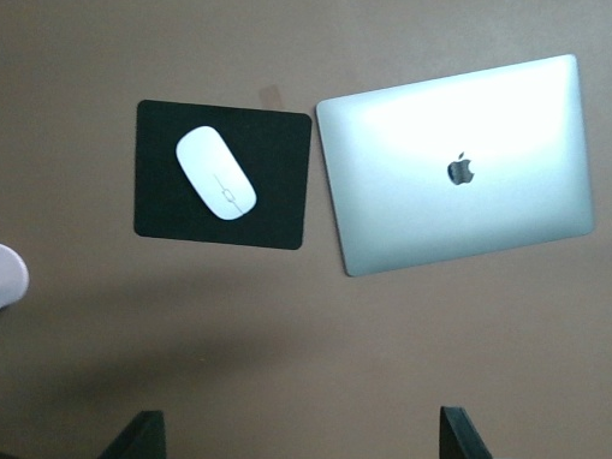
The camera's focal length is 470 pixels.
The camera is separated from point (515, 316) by 56 cm.
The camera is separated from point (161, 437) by 15 cm.
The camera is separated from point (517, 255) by 55 cm.
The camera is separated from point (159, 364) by 60 cm.
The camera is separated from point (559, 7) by 51 cm.
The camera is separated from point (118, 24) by 55 cm.
